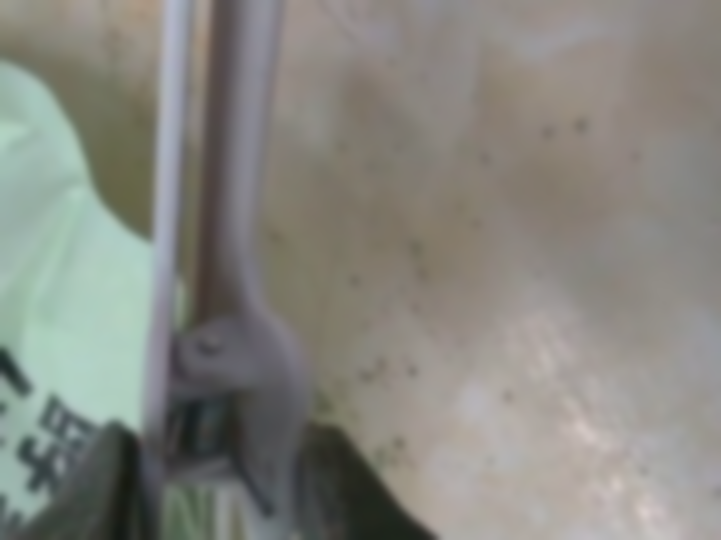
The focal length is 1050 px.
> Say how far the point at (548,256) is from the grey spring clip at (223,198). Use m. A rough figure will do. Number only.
0.06
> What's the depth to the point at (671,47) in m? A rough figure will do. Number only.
0.16
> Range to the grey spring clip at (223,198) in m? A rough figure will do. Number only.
0.14
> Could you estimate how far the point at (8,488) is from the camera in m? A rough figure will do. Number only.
0.20
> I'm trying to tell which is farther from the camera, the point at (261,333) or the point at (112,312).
point at (112,312)
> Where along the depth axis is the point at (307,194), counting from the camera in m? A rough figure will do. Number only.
0.21
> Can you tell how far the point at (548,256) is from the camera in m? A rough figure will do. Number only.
0.18
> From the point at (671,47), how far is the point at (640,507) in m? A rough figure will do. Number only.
0.08
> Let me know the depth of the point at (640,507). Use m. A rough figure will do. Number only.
0.18
